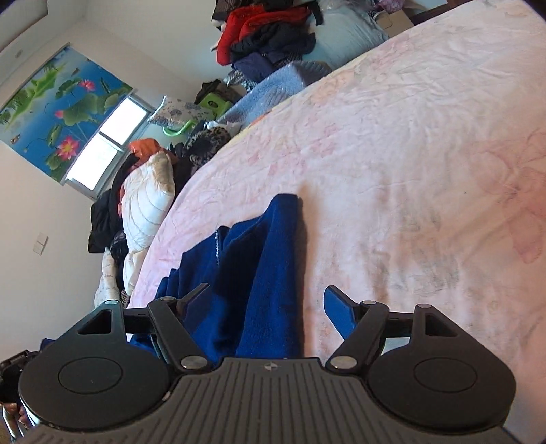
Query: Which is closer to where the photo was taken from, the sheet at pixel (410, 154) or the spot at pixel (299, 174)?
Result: The sheet at pixel (410, 154).
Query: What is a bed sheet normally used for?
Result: It covers a mattress to keep it clean and comfortable to lie on.
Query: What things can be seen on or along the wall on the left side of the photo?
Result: There is a picture of pink flowers and green leaves, a bright window, a white switch and some hanging clothes.
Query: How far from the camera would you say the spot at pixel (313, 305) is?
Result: 208 mm.
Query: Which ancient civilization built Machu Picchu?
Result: The Inca
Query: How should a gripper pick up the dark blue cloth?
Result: Pinch a raised fold and lift gently.
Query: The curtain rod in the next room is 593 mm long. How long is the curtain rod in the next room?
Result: 593 mm
